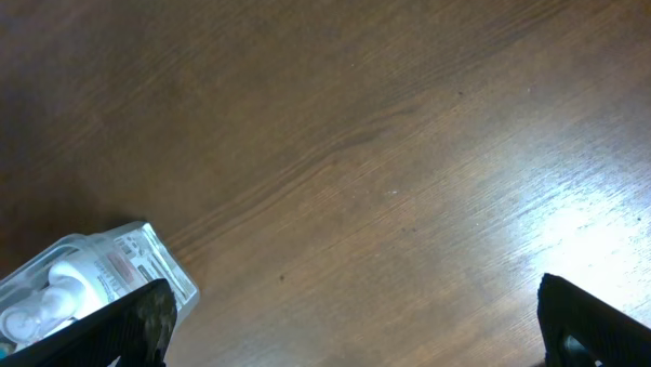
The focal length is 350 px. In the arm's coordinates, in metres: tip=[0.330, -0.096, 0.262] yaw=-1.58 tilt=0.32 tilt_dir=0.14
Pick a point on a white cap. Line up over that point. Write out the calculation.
White cap: pixel (35, 316)
Going straight down, the gripper lands at: (356, 174)
Gap right in the image ≈ -0.251 m
Gap up in the image ≈ -0.101 m
Image right, in the arm's axes = (cos(yaw), sin(yaw)) = (cos(-1.58), sin(-1.58)) = (-0.009, -1.000)
Image up, in the arm's axes = (-sin(yaw), cos(yaw)) = (1.000, -0.009)
Move = gap right × image right + gap up × image up = -0.251 × (-0.009, -1.000) + (-0.101) × (1.000, -0.009) = (-0.099, 0.252) m
Goal = tip + move = (0.330, -0.096) + (-0.099, 0.252) = (0.231, 0.156) m
Length of the move = √((-0.099)² + 0.252²) = 0.271 m
Lined up before moving (within 0.02 m)? 0.271 ≥ 0.02, so no
